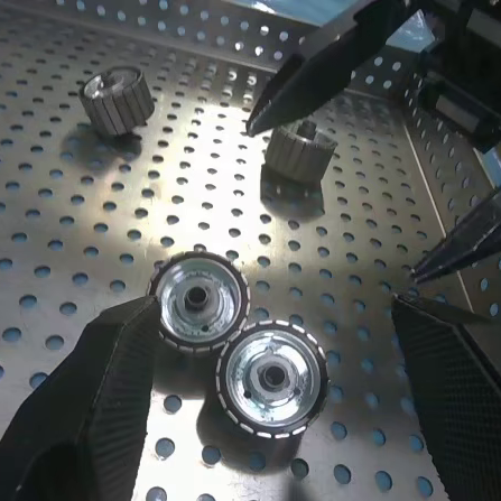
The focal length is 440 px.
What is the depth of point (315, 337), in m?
0.177
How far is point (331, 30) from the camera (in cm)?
15.3
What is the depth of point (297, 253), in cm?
20.8
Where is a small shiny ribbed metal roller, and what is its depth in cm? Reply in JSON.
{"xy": [116, 98], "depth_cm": 22.0}
